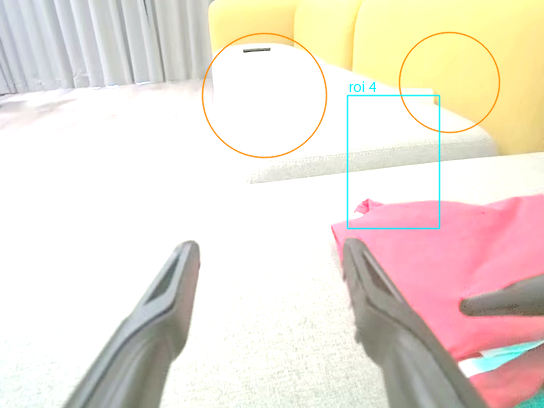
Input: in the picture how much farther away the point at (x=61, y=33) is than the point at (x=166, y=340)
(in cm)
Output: My estimate is 324.8 centimetres.
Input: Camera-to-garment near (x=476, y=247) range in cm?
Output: Maybe 27.6 centimetres.
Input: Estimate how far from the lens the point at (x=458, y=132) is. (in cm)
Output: Its depth is about 74.9 centimetres.
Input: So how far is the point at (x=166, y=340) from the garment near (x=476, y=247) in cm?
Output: Around 26.8 centimetres, point to point.
